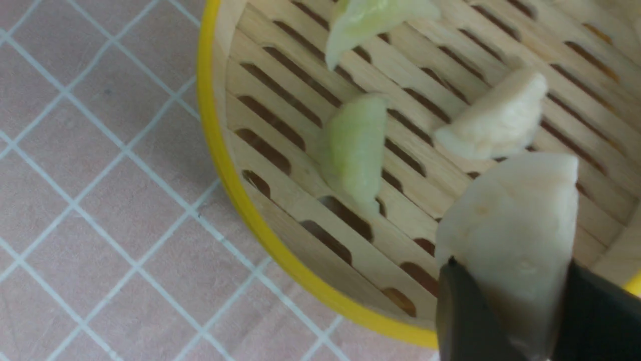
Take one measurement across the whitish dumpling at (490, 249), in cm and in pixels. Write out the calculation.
Physical size ≈ 3.6 cm
Edges: (436, 242), (570, 260)
Apparent size = √((570 - 436)² + (260 - 242)²) = 135 px
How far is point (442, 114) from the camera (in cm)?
22.2
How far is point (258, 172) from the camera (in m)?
0.217
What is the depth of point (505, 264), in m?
0.102
